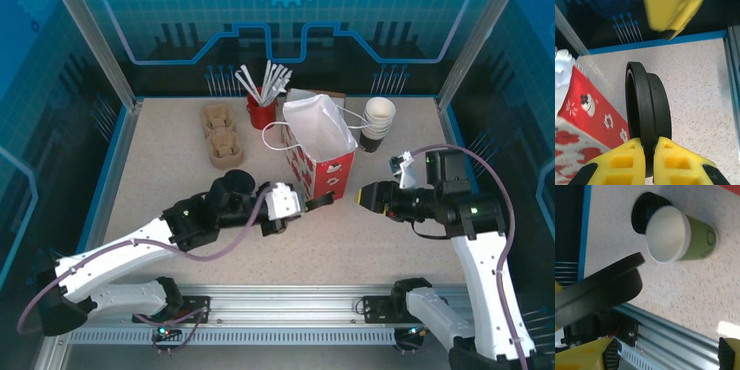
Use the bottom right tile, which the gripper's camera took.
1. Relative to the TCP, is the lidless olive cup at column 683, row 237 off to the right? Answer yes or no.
Yes
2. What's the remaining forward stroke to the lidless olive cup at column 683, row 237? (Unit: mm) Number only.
233
